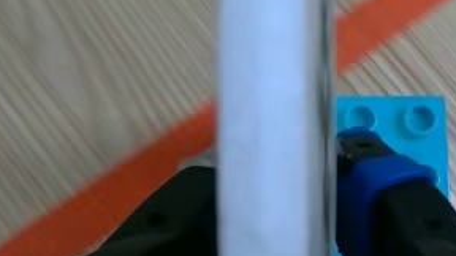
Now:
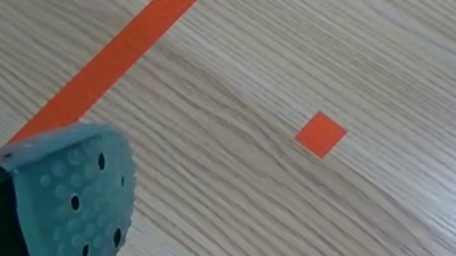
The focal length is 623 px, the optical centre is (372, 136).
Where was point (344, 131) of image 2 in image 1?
out of view
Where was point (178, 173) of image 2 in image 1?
out of view
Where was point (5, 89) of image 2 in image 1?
out of view
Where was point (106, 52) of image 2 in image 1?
out of view
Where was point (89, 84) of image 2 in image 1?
out of view
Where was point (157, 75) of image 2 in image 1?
out of view
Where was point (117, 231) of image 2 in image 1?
on the gripper
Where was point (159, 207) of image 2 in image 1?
out of view
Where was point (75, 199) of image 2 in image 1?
on the gripper
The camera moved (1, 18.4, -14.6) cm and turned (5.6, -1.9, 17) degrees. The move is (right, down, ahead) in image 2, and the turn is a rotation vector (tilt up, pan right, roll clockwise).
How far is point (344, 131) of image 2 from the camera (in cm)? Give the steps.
Same point in image 1: out of view, so can't triangulate
Depth ≈ 32.8 cm
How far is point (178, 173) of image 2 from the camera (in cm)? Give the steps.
Same point in image 1: out of view, so can't triangulate
Depth ≈ 31.5 cm
